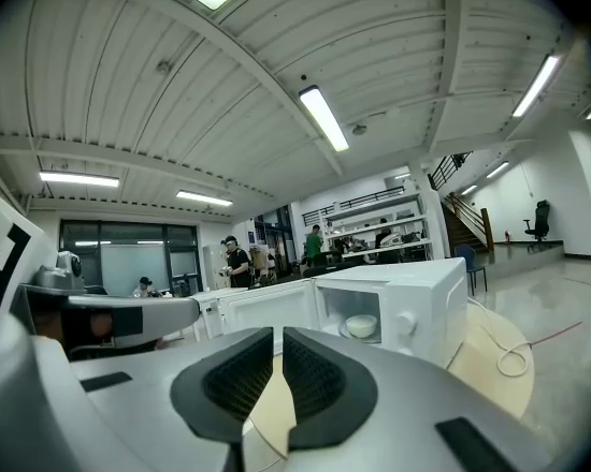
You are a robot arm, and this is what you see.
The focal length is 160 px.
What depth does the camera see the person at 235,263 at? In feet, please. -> 8.1 feet
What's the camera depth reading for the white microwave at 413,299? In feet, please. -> 0.8 feet
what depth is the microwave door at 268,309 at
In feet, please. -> 1.7 feet
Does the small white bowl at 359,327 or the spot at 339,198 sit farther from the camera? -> the spot at 339,198
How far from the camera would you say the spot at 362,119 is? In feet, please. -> 6.7 feet
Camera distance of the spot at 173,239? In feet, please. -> 12.2 feet
